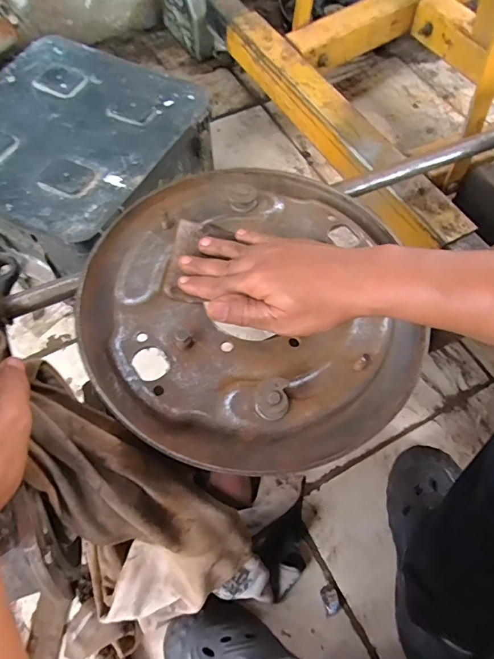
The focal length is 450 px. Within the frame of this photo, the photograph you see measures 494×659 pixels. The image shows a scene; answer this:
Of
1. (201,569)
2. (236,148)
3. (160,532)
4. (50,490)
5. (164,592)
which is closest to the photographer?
(50,490)

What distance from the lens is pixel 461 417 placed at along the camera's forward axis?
2.313 ft

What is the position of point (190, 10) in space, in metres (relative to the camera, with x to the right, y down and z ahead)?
(-0.125, -0.711, 0.994)

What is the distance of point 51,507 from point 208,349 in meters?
0.17

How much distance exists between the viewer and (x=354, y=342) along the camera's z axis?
1.246 feet

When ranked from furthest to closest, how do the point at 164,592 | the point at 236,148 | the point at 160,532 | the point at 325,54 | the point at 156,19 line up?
the point at 156,19 > the point at 236,148 > the point at 325,54 > the point at 164,592 > the point at 160,532

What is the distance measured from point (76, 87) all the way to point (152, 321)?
22.57 inches

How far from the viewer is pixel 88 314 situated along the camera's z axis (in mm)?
388

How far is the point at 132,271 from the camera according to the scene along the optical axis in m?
0.40

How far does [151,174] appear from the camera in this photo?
26.65 inches

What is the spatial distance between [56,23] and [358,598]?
1.28m

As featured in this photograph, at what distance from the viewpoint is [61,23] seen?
102.8 centimetres

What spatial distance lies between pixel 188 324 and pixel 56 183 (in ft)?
1.35

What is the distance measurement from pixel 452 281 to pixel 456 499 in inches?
9.56

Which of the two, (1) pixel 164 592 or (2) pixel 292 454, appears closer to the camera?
(2) pixel 292 454

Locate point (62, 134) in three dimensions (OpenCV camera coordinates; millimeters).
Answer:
(-291, -308, 702)

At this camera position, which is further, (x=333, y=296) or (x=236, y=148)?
(x=236, y=148)

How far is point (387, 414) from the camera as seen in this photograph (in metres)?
0.36

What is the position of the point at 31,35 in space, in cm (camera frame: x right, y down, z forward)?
(-48.6, -66.3, 100.6)

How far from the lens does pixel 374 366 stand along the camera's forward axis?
371 mm

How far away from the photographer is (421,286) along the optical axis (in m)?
0.31

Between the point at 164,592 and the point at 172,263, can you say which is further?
the point at 164,592

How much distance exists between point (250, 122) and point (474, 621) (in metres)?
0.98
